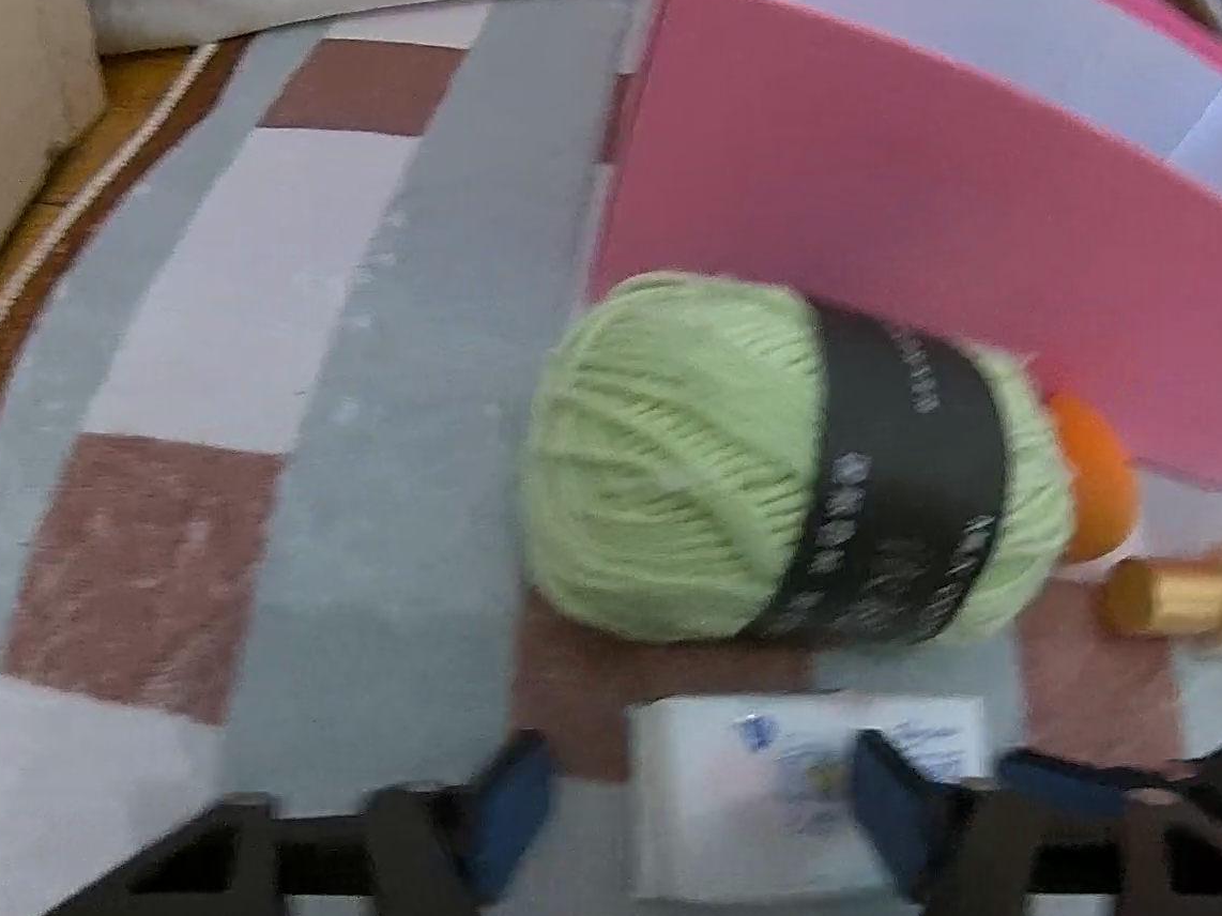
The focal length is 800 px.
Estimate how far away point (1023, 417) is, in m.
0.150
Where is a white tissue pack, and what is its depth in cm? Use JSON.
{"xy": [769, 792], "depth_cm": 15.3}
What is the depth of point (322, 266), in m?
0.204
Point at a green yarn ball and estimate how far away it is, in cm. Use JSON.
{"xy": [781, 463], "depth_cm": 13.0}
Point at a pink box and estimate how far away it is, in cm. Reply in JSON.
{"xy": [987, 215], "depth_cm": 17.0}
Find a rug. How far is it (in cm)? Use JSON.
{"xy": [149, 544], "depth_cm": 15.8}
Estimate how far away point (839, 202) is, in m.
0.172
